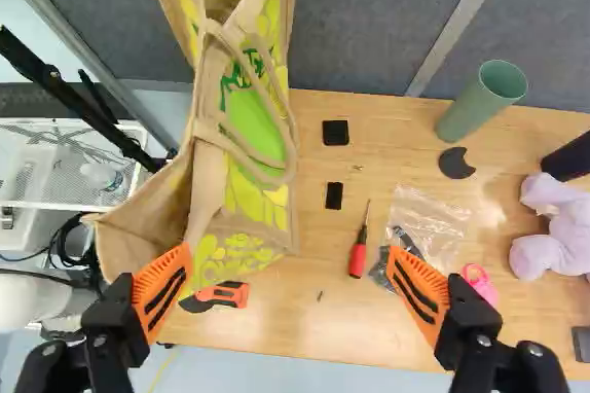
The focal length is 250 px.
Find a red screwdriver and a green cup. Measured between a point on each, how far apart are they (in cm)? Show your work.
Red screwdriver: at (359, 253), depth ~ 47.9 cm
Green cup: at (482, 100), depth ~ 44.1 cm
Offset in the image plane ~ 35.7 cm
Depth offset = 47.9 - 44.1 = 3.8 cm
Straight-line distance = sqrt(offset in the image plane**2 + depth offset**2) = sqrt(35.7**2 + 3.8**2) = 35.9 cm
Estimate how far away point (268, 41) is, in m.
0.429
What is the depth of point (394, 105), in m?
0.613
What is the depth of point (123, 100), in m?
0.752
